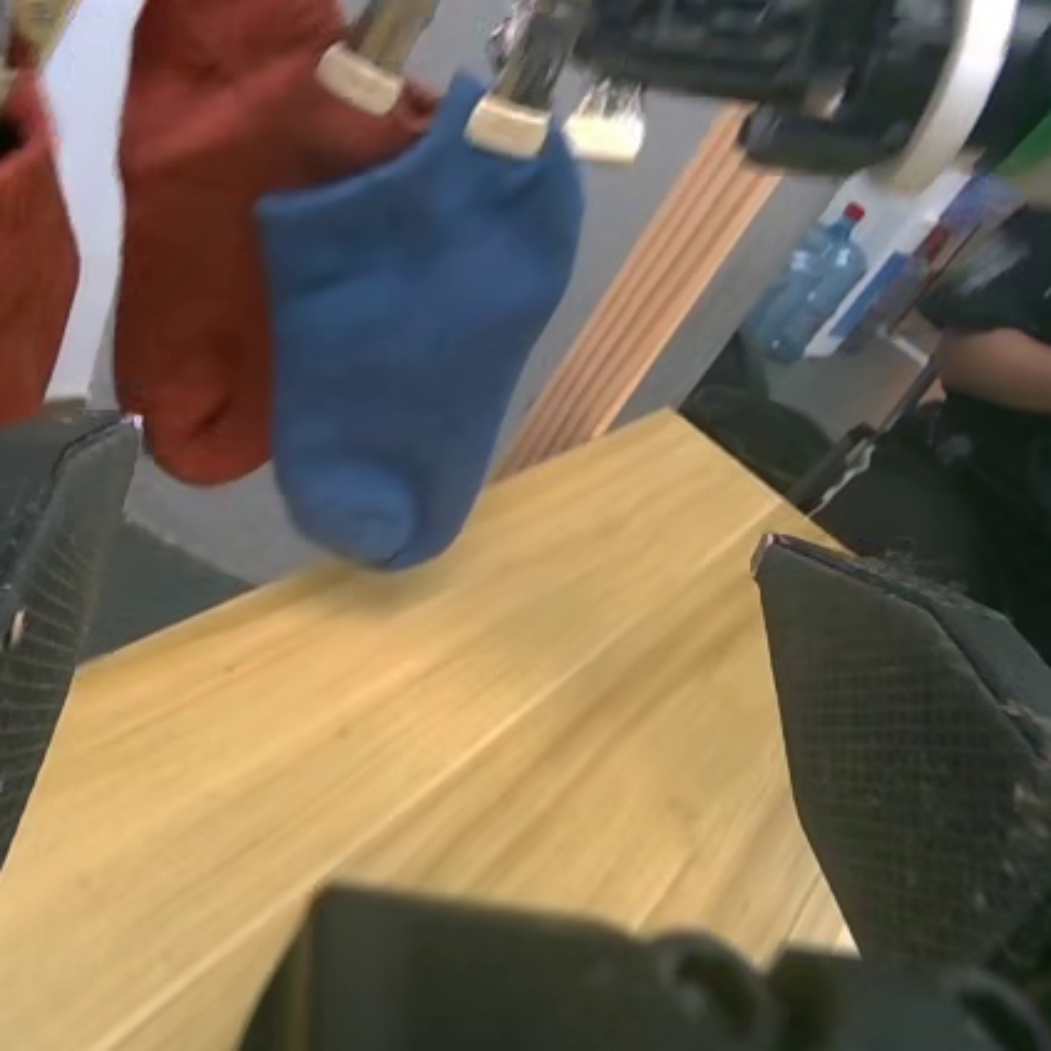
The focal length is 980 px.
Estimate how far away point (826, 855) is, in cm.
8.8
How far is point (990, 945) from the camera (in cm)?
6.7
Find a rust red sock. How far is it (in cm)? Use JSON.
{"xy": [229, 120], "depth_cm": 26.6}
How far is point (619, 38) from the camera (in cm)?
24.5
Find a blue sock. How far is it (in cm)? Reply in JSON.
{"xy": [418, 274], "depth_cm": 29.4}
